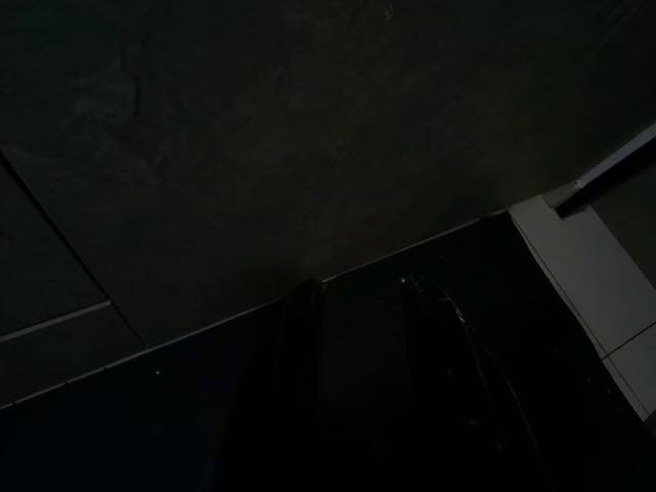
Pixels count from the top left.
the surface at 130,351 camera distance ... 63.3 centimeters.
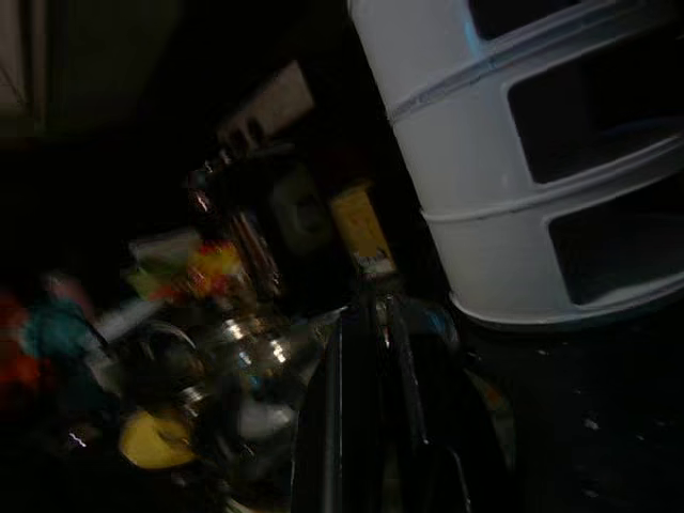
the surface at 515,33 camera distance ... 30.0 centimeters.
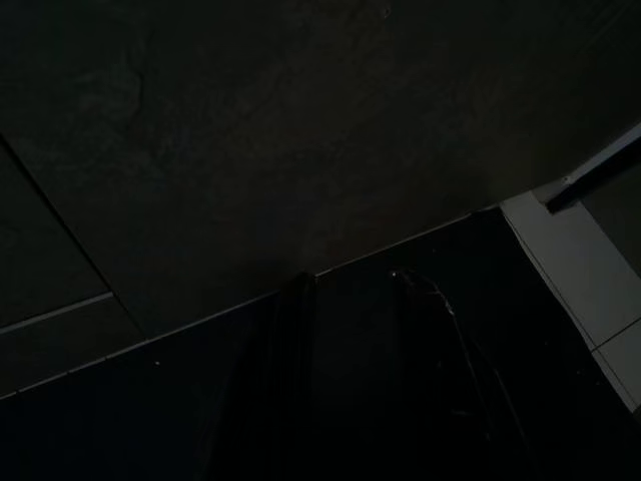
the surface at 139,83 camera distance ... 22.4 centimeters.
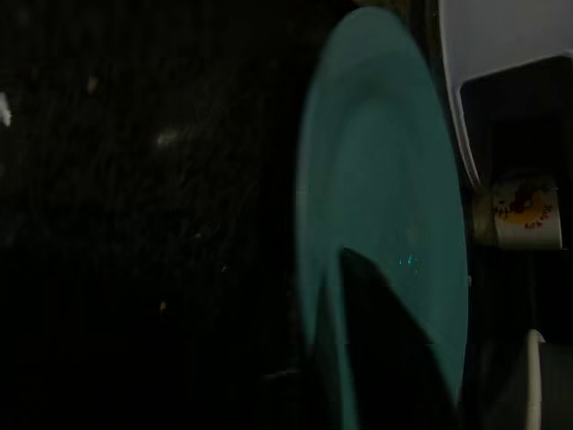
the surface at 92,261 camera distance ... 8.0 centimeters.
